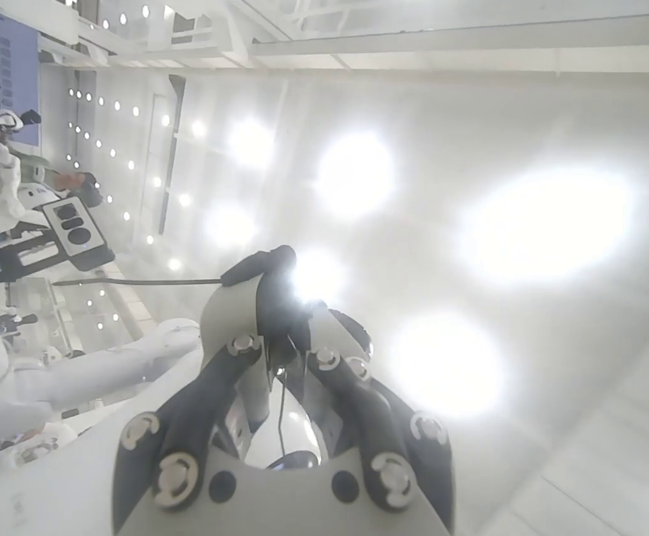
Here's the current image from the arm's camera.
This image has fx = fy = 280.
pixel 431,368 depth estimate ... 2.3 meters
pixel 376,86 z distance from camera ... 2.7 meters
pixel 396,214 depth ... 2.7 meters
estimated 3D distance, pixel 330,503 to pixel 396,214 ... 2.7 meters
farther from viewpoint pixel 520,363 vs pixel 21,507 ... Pixel 520,363
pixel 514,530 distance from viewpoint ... 2.0 meters
